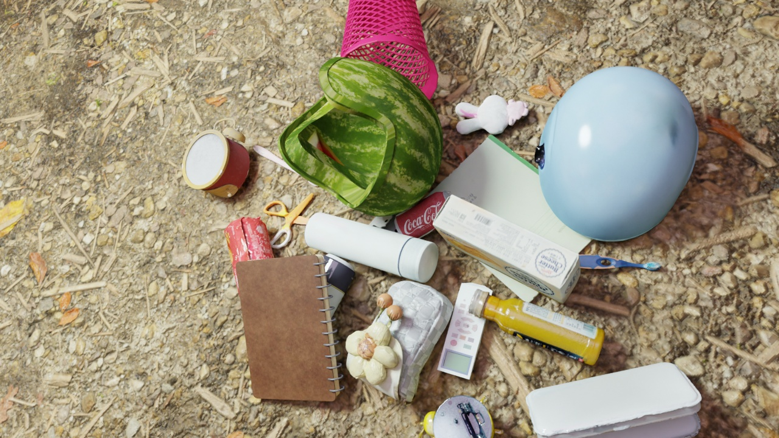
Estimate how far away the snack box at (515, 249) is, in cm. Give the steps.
Edge pixels: (437, 215), (577, 280)
Real size parallel to the image plane ≈ 23.0 cm
Size in the image = √((577 - 437)² + (280 - 215)²) = 154 px
Focal length ≈ 560 px
Distance from the camera = focal length × real size / size in the image = 560 × 23.0 / 154 = 83.6 cm
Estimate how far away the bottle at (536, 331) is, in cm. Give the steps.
Edge pixels: (470, 301), (601, 349)
Real size parallel to the image plane ≈ 20.0 cm
Size in the image = √((601 - 470)² + (349 - 301)²) = 140 px
Distance from the camera = focal length × real size / size in the image = 560 × 20.0 / 140 = 80.0 cm
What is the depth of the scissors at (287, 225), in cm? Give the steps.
Edge pixels: (263, 209), (314, 198)
Real size parallel to the image plane ≈ 9.5 cm
Size in the image = √((314 - 263)² + (209 - 198)²) = 52 px
Distance from the camera = focal length × real size / size in the image = 560 × 9.5 / 52 = 102.3 cm
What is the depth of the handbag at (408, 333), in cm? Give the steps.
Edge pixels: (429, 285), (380, 390)
Real size parallel to the image plane ≈ 17.2 cm
Size in the image = √((429 - 380)² + (390 - 285)²) = 116 px
Distance from the camera = focal length × real size / size in the image = 560 × 17.2 / 116 = 83.0 cm
